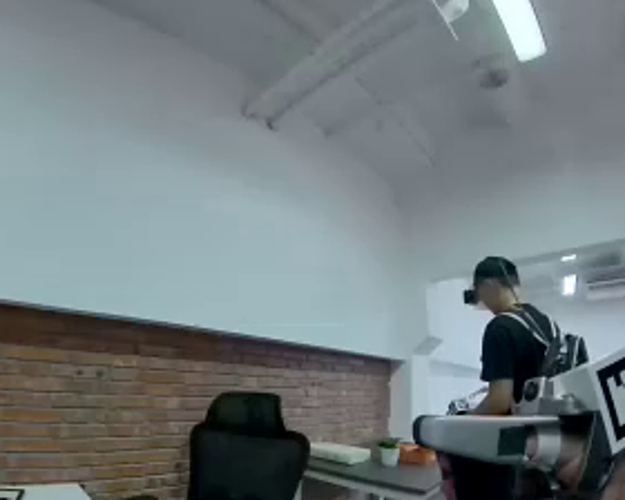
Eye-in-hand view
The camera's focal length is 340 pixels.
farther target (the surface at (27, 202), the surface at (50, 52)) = surface at (50, 52)
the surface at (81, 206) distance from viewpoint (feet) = 3.6
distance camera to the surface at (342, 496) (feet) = 6.9
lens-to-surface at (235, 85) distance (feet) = 6.9
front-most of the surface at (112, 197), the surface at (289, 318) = surface at (112, 197)
